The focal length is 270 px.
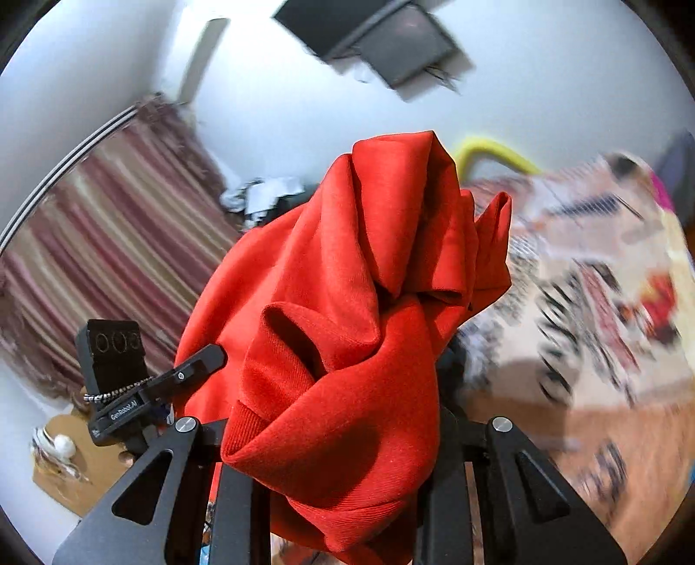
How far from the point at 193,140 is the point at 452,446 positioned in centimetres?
237.9

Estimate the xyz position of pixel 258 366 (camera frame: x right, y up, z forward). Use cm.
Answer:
(-2.4, -2.3, 7.7)

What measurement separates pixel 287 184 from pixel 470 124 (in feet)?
3.648

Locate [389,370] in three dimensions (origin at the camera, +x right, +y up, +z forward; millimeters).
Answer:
(14, -23, 72)

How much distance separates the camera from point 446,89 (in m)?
0.911

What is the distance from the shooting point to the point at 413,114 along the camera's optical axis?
110.0 cm

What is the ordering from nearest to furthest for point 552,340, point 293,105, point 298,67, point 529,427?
point 529,427 → point 552,340 → point 298,67 → point 293,105

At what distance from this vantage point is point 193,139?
168.8cm

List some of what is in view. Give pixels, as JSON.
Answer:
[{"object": "newspaper-print bedcover", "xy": [587, 348]}]

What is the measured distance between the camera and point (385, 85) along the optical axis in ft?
3.369

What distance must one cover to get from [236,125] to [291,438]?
2087 mm

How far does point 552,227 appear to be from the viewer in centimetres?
43.6

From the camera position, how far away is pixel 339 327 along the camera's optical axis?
0.079m

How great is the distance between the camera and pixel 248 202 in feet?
5.374

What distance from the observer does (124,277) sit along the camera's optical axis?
1.302 metres

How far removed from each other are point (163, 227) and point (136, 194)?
1.171ft

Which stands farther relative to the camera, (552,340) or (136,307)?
(136,307)

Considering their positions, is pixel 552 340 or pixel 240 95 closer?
pixel 552 340
